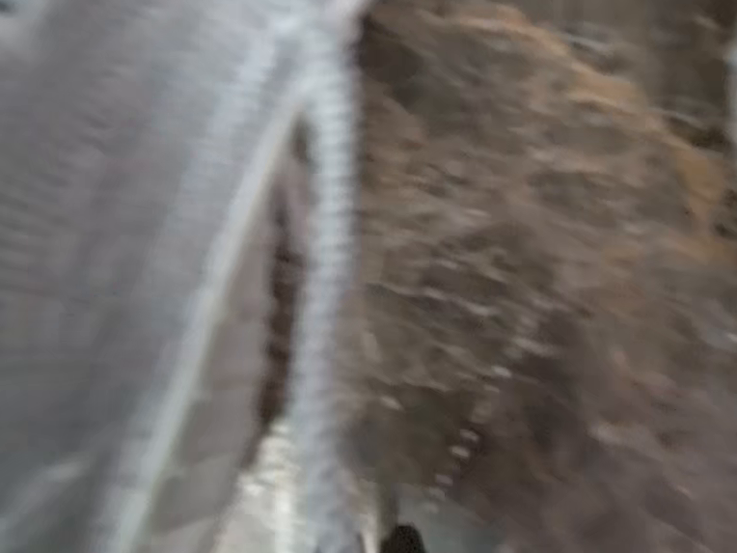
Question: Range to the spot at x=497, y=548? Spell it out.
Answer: thirteen centimetres

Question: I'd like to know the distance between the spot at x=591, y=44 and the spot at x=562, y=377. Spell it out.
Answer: five centimetres

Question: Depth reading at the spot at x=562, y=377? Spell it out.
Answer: twelve centimetres

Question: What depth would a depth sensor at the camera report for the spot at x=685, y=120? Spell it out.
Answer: eleven centimetres

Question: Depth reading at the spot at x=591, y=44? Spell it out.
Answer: eleven centimetres

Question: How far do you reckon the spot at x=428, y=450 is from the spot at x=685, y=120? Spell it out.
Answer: seven centimetres

